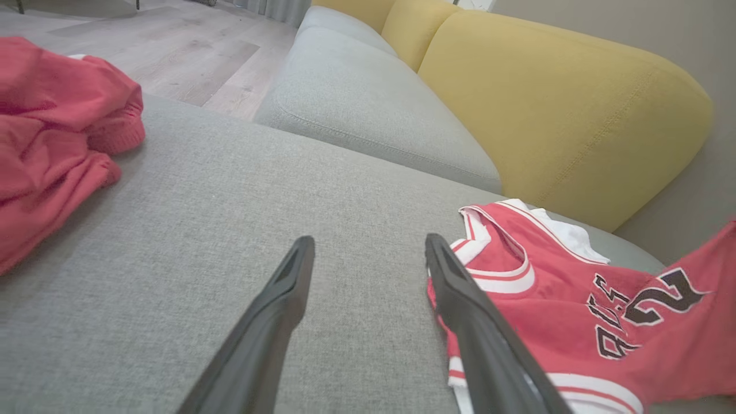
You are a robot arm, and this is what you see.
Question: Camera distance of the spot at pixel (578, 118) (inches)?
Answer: roughly 22.1 in

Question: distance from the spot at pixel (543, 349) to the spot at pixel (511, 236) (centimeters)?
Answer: roughly 12.0 cm

